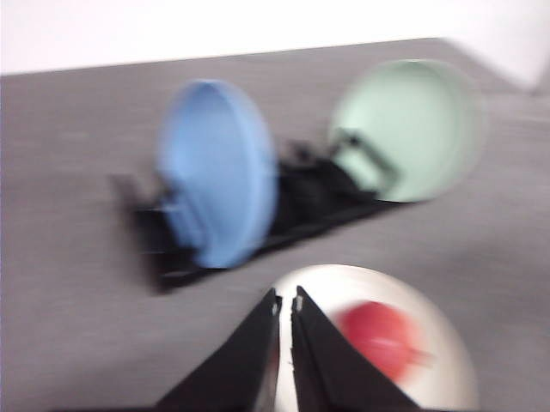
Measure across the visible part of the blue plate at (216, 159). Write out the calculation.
Physical size ≈ 19.3 cm
Opposite edges: (217, 81), (217, 267)
Apparent size = 267 - 81 = 186 px
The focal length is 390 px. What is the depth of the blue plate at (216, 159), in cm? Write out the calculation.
Depth = focal length × physical size / apparent size = 390 × 19.3 / 186 = 40.5 cm
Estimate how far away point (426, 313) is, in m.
0.441
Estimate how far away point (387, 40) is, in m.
1.020
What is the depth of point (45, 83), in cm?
67.1
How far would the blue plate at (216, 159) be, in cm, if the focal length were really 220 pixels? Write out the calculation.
Depth = focal length × physical size / apparent size = 220 × 19.3 / 186 = 22.8 cm
